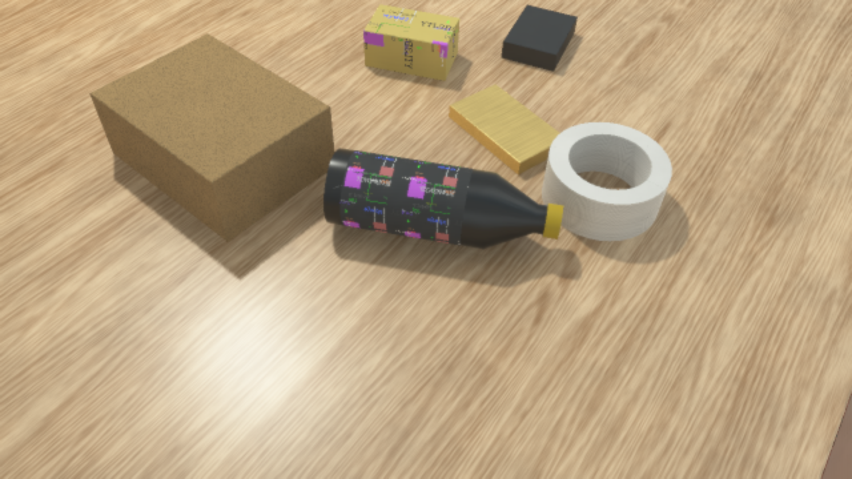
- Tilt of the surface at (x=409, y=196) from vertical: 48°
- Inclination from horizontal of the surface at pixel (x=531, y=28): 0°
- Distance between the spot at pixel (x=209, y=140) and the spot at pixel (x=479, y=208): 24.2 centimetres
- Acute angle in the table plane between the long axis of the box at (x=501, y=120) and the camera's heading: 39°
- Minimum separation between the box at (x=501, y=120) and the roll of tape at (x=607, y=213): 1.4 centimetres
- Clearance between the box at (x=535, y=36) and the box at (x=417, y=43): 5.1 centimetres
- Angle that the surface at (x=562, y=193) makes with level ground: 89°
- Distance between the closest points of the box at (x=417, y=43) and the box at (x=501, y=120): 5.3 centimetres
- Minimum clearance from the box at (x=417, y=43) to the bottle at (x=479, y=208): 19.0 centimetres
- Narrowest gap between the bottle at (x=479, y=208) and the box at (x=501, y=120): 5.9 centimetres
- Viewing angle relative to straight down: 42°
